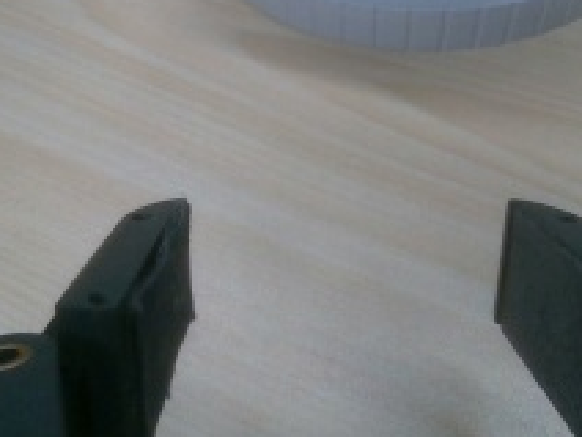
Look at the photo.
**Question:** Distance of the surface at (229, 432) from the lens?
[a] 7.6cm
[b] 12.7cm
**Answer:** b

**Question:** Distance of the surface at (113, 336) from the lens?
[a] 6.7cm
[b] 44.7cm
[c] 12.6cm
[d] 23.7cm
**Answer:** a

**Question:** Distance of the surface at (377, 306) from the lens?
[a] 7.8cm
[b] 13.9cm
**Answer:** b

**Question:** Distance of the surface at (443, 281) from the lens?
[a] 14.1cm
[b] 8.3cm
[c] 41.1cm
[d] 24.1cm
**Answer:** a

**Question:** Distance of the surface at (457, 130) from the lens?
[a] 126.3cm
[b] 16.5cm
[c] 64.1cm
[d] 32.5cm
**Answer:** b

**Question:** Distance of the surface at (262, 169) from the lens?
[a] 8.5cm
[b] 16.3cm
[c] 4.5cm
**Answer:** b

